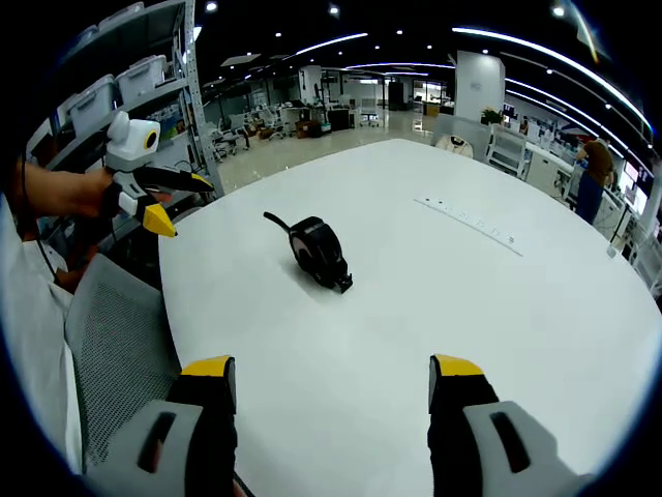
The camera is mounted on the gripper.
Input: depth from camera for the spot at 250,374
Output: ~0.225 metres
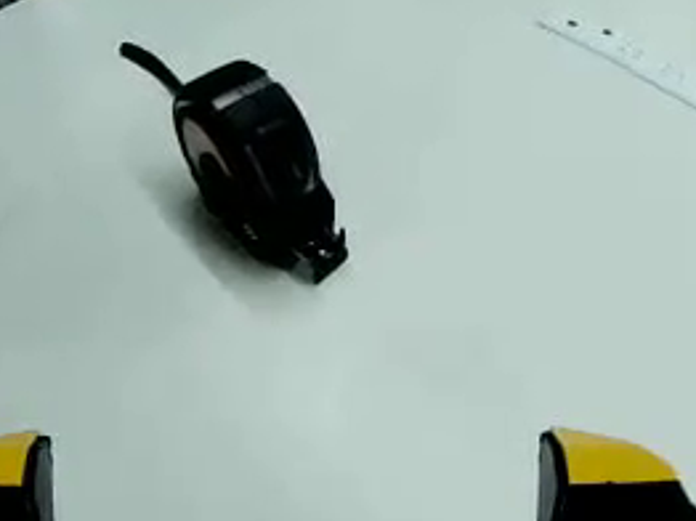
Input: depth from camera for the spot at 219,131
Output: ~0.245 metres
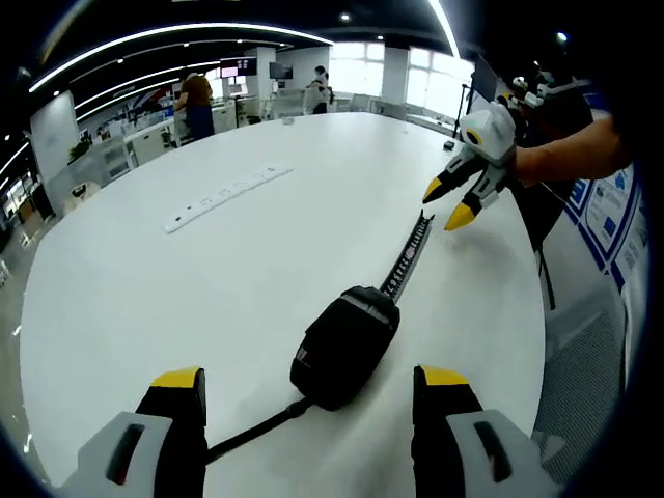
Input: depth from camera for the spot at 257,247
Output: ~0.275 metres
